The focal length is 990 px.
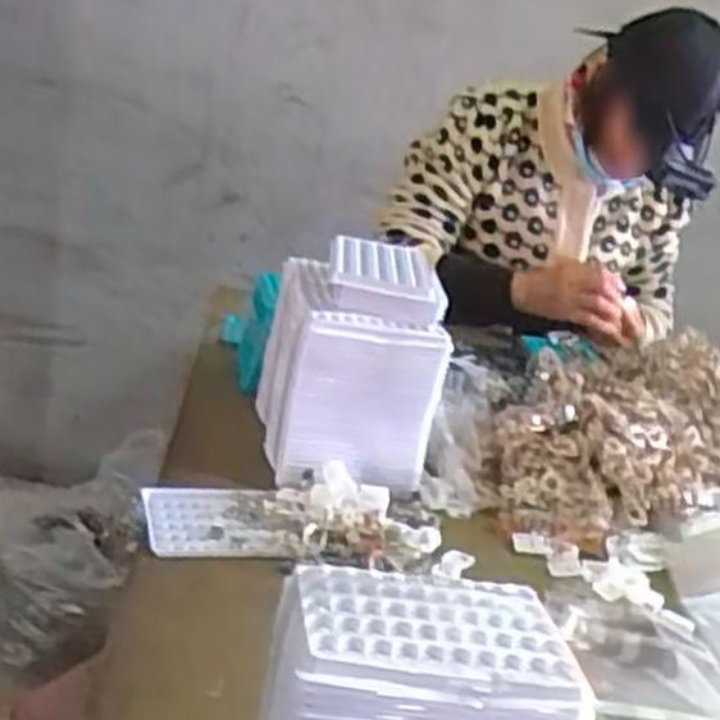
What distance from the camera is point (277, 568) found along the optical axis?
754 millimetres

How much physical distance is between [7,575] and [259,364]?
2.626ft

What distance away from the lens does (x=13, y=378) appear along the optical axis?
2.023m

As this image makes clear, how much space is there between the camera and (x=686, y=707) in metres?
0.667

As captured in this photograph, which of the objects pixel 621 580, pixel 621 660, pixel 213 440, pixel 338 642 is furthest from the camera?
pixel 213 440

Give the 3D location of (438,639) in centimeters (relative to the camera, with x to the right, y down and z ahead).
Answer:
(3.4, 12.1, 42.6)

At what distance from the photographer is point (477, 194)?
143.0cm

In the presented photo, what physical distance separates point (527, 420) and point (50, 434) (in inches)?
54.56

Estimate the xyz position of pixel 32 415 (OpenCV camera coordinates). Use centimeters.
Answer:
(-68.0, 11.6, 204.8)

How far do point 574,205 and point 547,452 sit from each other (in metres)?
0.618

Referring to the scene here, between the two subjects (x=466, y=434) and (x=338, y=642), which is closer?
(x=338, y=642)

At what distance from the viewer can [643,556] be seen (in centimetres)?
85.8

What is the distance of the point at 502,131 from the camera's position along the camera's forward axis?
141.1 cm

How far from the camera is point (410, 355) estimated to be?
83.6 centimetres

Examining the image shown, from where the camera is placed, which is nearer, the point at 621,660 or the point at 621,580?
the point at 621,660

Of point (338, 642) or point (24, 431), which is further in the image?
point (24, 431)

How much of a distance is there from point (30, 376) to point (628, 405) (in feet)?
4.638

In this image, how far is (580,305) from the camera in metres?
1.328

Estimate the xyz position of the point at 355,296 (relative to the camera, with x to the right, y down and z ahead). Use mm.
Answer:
(-4, -53, 832)

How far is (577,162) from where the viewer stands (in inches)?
57.39

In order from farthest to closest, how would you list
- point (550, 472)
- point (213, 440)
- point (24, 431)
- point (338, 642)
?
point (24, 431), point (213, 440), point (550, 472), point (338, 642)

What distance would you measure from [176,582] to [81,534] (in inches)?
36.75

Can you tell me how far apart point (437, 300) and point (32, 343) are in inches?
54.00
